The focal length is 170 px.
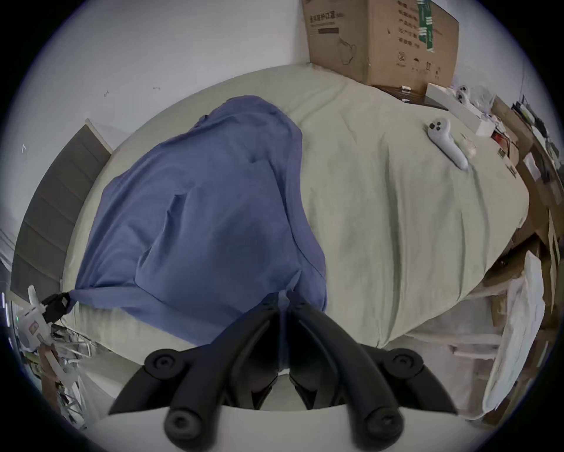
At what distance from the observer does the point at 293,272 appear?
15.3cm

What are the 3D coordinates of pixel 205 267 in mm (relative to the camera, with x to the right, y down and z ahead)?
(-85, 46, 169)

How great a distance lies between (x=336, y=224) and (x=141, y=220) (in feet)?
1.05

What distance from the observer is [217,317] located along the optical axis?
0.15m

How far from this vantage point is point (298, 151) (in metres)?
0.22

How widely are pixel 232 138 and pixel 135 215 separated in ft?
0.80

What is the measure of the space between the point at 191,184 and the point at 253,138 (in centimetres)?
12.6

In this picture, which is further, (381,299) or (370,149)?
(370,149)

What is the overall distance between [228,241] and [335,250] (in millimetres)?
113

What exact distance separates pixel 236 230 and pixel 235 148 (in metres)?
0.15

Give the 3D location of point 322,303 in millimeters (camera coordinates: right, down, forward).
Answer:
(36, 70, 138)

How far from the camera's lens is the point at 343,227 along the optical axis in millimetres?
168

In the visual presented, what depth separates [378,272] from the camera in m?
0.14

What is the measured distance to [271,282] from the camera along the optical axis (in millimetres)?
154

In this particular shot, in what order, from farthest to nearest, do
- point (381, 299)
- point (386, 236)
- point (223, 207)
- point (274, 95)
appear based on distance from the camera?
point (274, 95) > point (223, 207) > point (386, 236) > point (381, 299)

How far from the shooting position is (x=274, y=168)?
0.703 feet

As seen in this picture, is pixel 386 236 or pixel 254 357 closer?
pixel 254 357

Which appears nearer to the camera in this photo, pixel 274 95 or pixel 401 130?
pixel 401 130

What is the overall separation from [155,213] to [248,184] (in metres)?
0.18

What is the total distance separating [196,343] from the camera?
0.443 feet

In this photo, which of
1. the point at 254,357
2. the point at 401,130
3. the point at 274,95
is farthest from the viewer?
the point at 274,95

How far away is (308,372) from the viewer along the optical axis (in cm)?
6.4

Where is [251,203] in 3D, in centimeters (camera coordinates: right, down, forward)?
(-3.6, -2.7, 19.3)
